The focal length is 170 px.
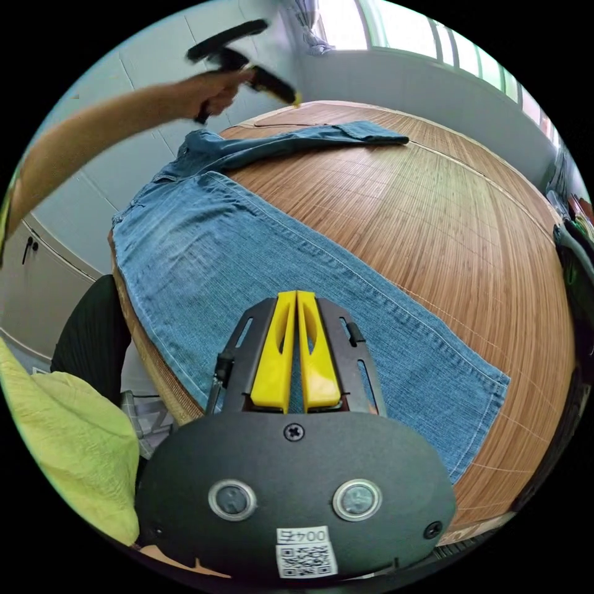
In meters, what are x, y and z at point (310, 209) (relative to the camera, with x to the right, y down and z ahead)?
(0.025, -0.146, 0.258)

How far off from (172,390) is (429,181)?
0.602 metres

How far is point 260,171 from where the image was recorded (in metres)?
0.339

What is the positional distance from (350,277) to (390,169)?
308 mm

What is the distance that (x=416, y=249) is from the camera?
0.202 m

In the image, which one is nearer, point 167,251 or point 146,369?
point 146,369

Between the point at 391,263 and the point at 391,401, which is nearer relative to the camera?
the point at 391,401

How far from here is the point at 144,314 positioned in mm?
233

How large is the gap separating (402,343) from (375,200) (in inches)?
9.11

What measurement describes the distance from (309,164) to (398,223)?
0.244 m

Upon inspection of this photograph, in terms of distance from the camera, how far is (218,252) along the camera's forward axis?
0.253 metres

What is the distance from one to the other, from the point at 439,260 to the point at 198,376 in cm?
35.0

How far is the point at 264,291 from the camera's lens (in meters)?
0.211

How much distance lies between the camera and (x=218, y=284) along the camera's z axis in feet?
0.741

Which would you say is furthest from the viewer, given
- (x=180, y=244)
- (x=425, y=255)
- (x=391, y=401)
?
(x=180, y=244)

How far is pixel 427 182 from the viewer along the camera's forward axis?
0.836ft

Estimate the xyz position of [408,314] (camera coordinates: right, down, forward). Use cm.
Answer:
(12.8, 1.5, 17.3)

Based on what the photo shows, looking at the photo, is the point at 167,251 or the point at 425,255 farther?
the point at 167,251

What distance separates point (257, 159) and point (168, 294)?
0.403 meters

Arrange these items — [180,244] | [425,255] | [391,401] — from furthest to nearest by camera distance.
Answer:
[180,244]
[425,255]
[391,401]

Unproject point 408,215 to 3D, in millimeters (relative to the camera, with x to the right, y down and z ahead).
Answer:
(183, -137, 226)

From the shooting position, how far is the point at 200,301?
0.220 m

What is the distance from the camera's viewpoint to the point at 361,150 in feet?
1.077
